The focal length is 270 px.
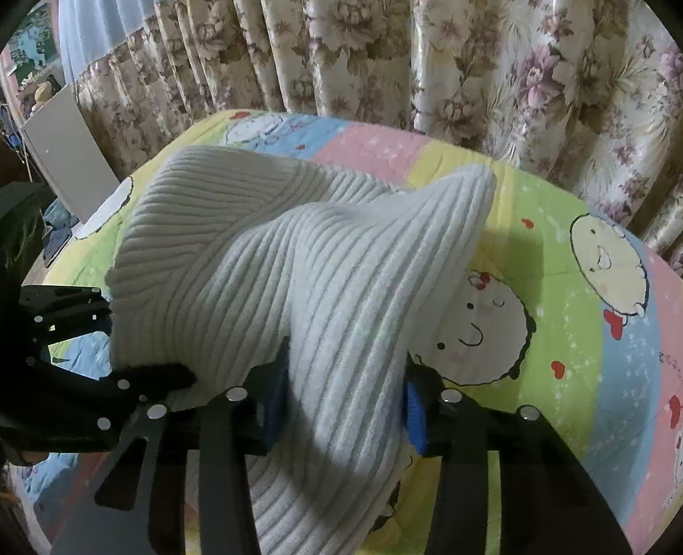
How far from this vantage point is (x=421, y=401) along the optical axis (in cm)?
7.5

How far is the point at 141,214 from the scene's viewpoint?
0.369 ft

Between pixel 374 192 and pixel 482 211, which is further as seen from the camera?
pixel 374 192

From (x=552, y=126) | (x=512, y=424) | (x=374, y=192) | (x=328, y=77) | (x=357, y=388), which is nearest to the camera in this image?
(x=512, y=424)

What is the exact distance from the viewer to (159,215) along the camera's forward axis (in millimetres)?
118

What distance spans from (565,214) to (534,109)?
0.209 m

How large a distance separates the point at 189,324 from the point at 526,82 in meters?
0.518

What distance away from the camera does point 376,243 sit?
0.115 meters

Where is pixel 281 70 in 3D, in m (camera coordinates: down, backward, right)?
(-0.504, -0.515, -0.145)

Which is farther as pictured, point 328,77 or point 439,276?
point 328,77

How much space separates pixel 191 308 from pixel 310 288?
0.210ft

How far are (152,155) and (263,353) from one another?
64.38 inches

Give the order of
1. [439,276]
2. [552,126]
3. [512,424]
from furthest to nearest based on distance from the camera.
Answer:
[552,126]
[439,276]
[512,424]

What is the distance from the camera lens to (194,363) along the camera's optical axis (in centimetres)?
12.6

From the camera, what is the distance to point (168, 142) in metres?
1.093

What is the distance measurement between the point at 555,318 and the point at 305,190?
21.7cm

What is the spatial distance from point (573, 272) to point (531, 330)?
89 mm

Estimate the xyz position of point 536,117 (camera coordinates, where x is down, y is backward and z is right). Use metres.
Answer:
(-0.254, -0.294, 0.311)

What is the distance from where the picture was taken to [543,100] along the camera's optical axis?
262mm

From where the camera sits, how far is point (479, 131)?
0.480 m

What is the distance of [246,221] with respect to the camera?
0.489 ft

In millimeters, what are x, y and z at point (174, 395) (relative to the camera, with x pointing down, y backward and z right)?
(67, -123, -94)

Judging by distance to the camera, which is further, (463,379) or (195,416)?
(463,379)
